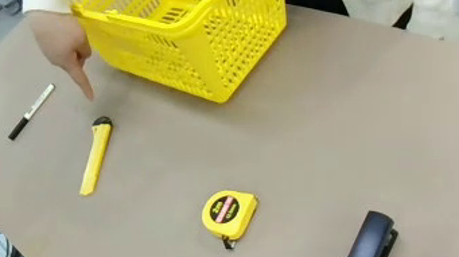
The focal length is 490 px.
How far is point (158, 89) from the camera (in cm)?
85.6
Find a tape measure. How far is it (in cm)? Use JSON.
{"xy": [229, 210], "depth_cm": 58.3}
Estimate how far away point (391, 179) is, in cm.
54.5
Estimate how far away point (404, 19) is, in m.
0.741
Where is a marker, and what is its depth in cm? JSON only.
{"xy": [16, 132], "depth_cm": 99.0}
